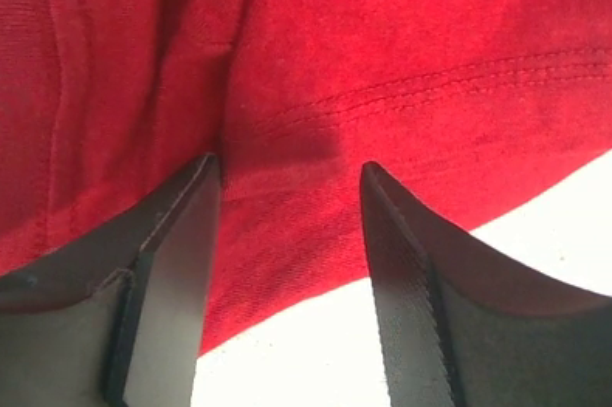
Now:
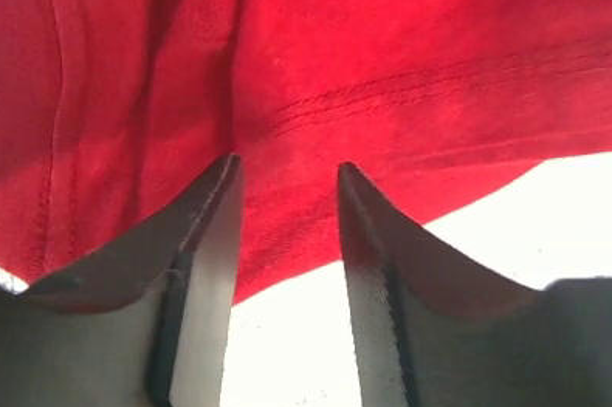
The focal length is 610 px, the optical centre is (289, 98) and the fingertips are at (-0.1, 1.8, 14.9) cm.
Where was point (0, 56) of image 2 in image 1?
out of view
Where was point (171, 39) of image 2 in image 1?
[180, 42]
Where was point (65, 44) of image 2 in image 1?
[64, 48]
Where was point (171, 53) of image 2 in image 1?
[180, 57]
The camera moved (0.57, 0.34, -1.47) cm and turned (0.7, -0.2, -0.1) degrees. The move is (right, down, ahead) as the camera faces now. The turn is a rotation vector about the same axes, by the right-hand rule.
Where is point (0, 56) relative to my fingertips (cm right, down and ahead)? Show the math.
In image 1: out of view, so can't triangulate
Depth by eye ≈ 13.0 cm
Right of the camera = (x - centre x) * depth / focal length = (0 - 289) * 13.0 / 610 = -6.2 cm
Down from the camera = (y - centre y) * depth / focal length = (56 - 98) * 13.0 / 610 = -0.9 cm
Offset = (right, down, depth) - fingertips = (-6.2, -0.9, 13.0) - (-0.1, 1.8, 14.9) = (-6.1, -2.7, -1.9) cm
If I closed now, would that point be between the fingertips? no
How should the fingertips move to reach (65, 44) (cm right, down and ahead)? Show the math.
In image 1: (64, 48)
Lens distortion: small
Corrected for the turn = (64, 48) rotated by (-0.7, 0.2, 0.1) degrees = (67, 55)
Disparity in y = 55 - 44 = 11 px
Pixels from centre = 55 - 98 = -43 px
Depth = (focal length * move down - pixels from centre * move ahead) / disparity = (610 * 0.34 - (-43) * (-1.47)) / 11 = (207.4 - 63.21) / 11 = 144.19 / 11 = 13.1 cm
Right of the camera = (x - centre x) * depth / focal length = (65 - 289) * 13.1 / 610 = -4.8 cm
Down from the camera = (y - centre y) * depth / focal length = (44 - 98) * 13.1 / 610 = -1.2 cm
Offset = (right, down, depth) - fingertips = (-4.8, -1.2, 13.1) - (-0.1, 1.8, 14.9) = (-4.7, -3.0, -1.8) cm
If I closed now, would that point be between the fingertips? no
